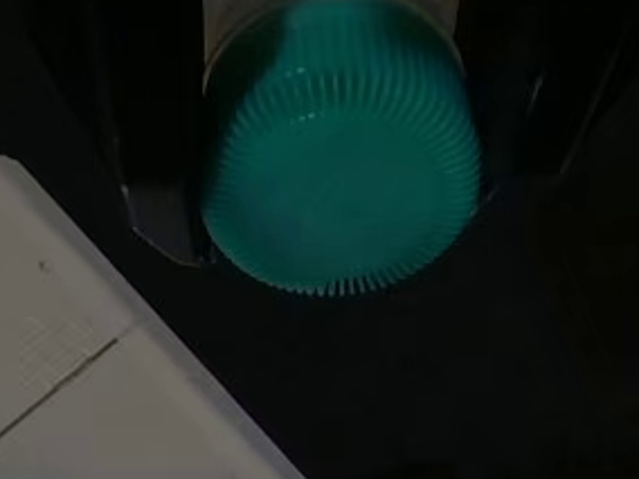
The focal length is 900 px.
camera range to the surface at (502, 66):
3.4 inches
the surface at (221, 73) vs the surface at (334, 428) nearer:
The surface at (221, 73)
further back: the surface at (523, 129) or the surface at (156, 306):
The surface at (156, 306)
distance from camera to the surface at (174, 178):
3.2 inches
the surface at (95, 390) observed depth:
22.8 inches
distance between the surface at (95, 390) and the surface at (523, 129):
20.9 inches
